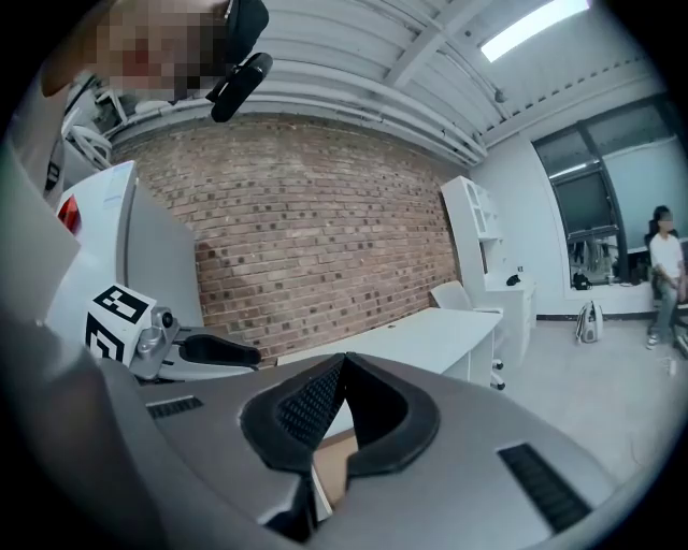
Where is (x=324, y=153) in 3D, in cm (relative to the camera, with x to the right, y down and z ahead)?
(-16.4, -89.4, 105.3)

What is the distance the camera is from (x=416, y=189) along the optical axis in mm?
1404

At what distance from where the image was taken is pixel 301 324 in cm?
89.0

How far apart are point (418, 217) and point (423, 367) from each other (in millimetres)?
1262

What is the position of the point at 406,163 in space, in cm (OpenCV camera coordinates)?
(62.1, -109.5, 140.5)

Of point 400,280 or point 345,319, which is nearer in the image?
point 345,319

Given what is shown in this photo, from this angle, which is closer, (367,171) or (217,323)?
(217,323)

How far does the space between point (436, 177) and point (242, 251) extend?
208.7 centimetres

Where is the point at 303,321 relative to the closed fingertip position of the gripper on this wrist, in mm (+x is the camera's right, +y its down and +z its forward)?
(-238, 241, 790)

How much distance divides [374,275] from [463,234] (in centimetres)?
107.2

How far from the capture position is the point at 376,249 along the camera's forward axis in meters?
1.14

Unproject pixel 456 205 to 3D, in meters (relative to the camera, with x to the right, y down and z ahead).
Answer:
(1.114, -0.662, 1.374)

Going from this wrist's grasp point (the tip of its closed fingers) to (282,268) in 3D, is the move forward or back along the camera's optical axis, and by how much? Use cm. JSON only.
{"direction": "forward", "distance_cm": 77.3}

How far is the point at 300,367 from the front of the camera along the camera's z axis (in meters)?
0.08

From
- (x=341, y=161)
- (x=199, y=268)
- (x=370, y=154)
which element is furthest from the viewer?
(x=370, y=154)

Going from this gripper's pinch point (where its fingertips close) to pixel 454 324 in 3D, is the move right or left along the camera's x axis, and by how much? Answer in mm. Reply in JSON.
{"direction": "right", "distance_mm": 651}

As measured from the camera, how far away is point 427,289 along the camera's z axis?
1318 millimetres

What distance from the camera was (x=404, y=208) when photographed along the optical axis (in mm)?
1304

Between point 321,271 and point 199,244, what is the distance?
730mm

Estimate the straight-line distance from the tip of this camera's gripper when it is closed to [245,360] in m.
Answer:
0.16

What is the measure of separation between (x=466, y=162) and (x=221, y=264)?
332.0 centimetres

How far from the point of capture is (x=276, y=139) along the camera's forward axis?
91.8 centimetres

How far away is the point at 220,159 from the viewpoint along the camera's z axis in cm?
76.1

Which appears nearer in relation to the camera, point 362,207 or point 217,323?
point 217,323

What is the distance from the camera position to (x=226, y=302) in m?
0.74

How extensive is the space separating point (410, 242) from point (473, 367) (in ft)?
3.56

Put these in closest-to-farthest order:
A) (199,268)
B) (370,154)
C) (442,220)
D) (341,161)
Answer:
(199,268) < (341,161) < (370,154) < (442,220)
